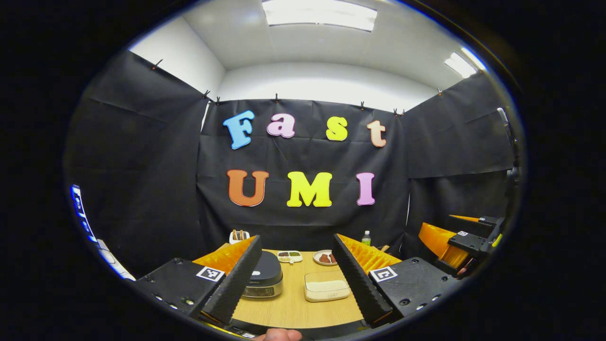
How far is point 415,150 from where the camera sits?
3.273 ft

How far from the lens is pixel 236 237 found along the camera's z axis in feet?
2.320

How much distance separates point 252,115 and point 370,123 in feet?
3.206

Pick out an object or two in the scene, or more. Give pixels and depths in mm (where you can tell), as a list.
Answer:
- wooden table (293, 307)
- rice cooker (263, 279): 343 mm
- white chopstick holder (239, 235): 745 mm
- divided dish (289, 256): 759 mm
- small bottle (366, 238): 754 mm

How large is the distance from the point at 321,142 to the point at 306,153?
0.151 m

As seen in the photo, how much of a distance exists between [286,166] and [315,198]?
32.5cm

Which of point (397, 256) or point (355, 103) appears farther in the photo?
point (355, 103)

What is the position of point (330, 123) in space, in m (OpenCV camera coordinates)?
(0.222, -0.445, 1.131)

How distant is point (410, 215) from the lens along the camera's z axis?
3.030ft

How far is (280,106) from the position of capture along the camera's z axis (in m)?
1.121

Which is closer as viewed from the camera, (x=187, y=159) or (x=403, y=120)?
(x=187, y=159)

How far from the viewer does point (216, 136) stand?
103.1cm

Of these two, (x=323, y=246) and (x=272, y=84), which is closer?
(x=323, y=246)

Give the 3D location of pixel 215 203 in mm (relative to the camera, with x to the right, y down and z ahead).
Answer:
(-638, 250, 950)

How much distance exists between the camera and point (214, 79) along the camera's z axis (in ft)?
4.581

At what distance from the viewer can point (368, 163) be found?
3.589 ft

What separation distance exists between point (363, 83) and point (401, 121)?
37.78 inches

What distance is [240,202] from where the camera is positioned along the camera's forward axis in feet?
3.241
